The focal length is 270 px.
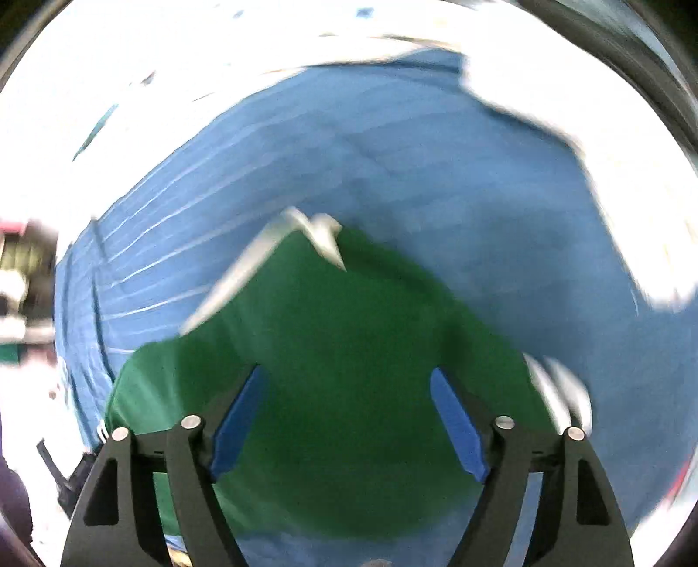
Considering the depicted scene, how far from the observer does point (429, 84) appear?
249 mm

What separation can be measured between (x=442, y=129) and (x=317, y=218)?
180 mm

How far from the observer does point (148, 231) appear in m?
0.404

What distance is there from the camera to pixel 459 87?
24.1cm

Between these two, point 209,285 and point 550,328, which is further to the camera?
point 209,285

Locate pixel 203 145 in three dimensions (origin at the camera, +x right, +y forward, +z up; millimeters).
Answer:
(-245, 352, 256)

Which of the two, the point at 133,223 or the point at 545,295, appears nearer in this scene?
the point at 545,295

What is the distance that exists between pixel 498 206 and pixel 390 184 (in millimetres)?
119

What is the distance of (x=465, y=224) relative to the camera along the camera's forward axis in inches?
9.90

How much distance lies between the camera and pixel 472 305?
251 mm

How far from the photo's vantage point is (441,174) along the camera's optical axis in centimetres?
25.7

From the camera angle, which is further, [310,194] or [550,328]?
[310,194]

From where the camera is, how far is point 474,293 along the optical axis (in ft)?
0.823

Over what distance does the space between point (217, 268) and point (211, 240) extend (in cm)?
4.5

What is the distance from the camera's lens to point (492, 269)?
0.242 metres

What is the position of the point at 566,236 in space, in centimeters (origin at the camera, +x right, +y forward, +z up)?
(22.3, 20.9, 6.5)

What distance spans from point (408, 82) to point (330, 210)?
0.657ft
